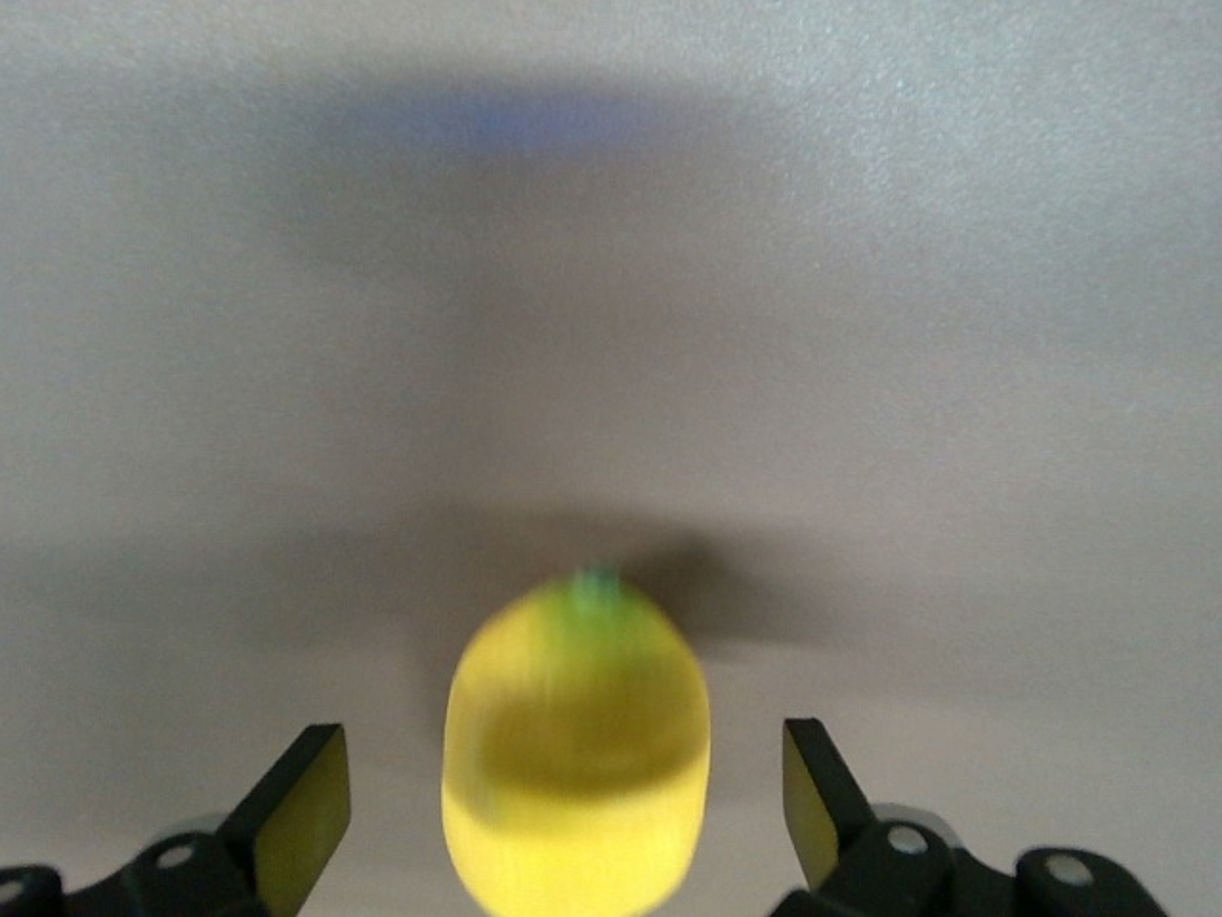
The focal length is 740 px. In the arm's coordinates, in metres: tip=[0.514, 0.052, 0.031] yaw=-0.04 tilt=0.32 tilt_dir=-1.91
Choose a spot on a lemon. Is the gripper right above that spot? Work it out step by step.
Lemon: pixel (575, 749)
Spot straight below the gripper: (567, 730)
Error right in the picture: about 0.005 m
Error up in the picture: about 0.015 m (measured in the arm's xy plane; from this camera angle, the point appears below the landing spot)
Picture right, in the arm's axes = (cos(yaw), sin(yaw)) = (cos(-0.04), sin(-0.04)) = (0.999, -0.040)
Picture up, in the arm's axes = (-sin(yaw), cos(yaw)) = (0.040, 0.999)
Move = error right * picture right + error up * picture up = 0.005 * (0.999, -0.040) + 0.015 * (0.040, 0.999) = (0.006, 0.015) m
Goal = tip + move = (0.514, 0.052) + (0.006, 0.015) = (0.520, 0.067) m
Length of the move = sqrt(0.006^2 + 0.015^2) = 0.016 m
Lined up (within 0.02 m)? 0.016 < 0.02, so yes
